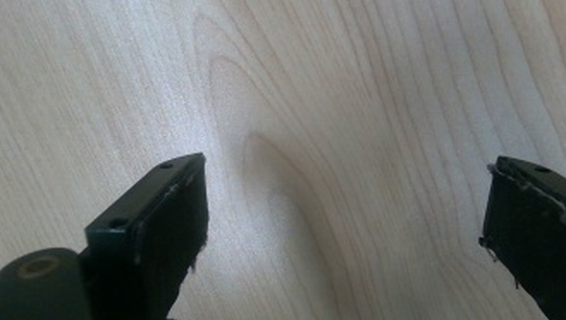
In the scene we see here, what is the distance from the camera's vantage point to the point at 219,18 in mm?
131

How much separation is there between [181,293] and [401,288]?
0.082 m

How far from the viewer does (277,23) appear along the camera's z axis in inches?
5.09

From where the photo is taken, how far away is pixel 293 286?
0.456 feet

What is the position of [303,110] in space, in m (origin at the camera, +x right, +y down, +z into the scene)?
(0.008, -0.017, 0.132)

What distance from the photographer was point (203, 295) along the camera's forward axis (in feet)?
0.465

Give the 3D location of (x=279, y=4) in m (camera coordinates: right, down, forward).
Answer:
(-0.001, -0.054, 0.129)

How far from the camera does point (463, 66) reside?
0.126 meters

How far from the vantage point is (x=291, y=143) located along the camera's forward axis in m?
0.134

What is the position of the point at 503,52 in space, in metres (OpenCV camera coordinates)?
(0.077, -0.038, 0.125)

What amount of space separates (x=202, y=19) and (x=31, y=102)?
6.8cm

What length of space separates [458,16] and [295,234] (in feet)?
0.315

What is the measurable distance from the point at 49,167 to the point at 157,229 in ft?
0.302

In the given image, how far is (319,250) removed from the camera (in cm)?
13.7

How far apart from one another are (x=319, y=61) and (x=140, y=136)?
2.71 inches

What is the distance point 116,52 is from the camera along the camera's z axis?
134mm

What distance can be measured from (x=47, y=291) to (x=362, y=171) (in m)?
0.099

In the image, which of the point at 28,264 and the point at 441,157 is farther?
the point at 441,157

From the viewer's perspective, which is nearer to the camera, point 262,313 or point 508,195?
point 508,195

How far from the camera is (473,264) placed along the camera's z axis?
133 millimetres
